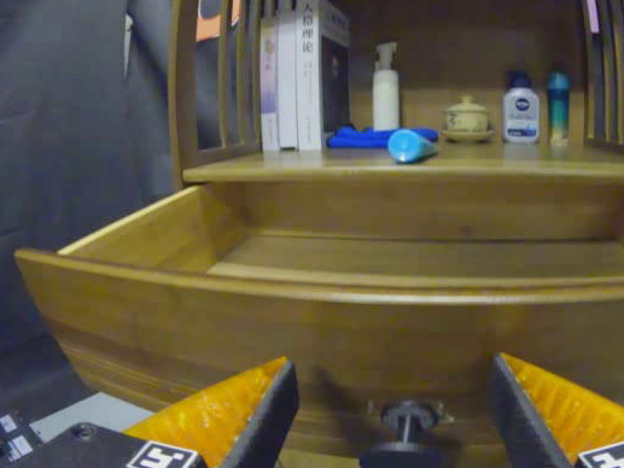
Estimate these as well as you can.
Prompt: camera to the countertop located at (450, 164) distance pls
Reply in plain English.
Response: Measured from the camera, the countertop located at (450, 164) is 0.342 m away.

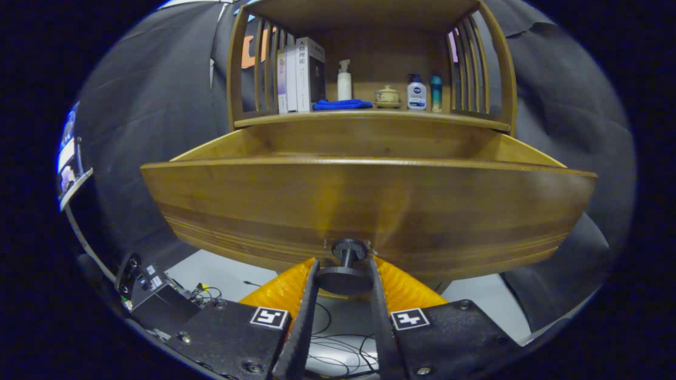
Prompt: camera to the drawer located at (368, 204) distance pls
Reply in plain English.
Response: Measured from the camera, the drawer located at (368, 204) is 0.123 m away.

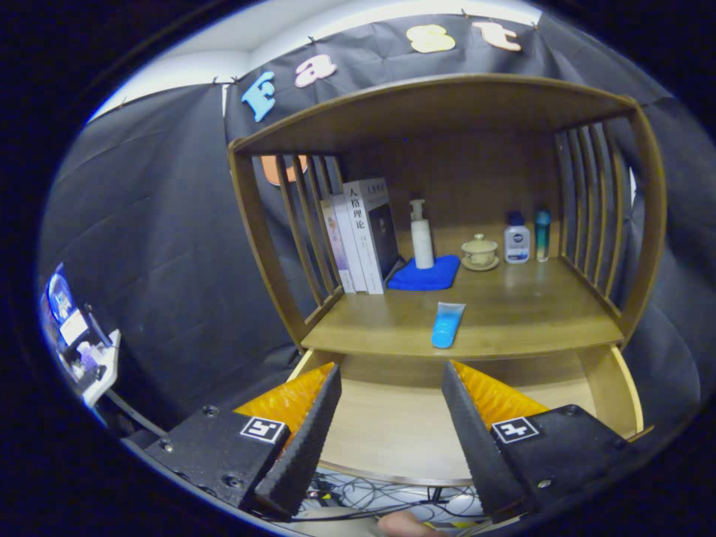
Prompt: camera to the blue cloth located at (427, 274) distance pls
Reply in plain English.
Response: Measured from the camera, the blue cloth located at (427, 274) is 0.508 m away.

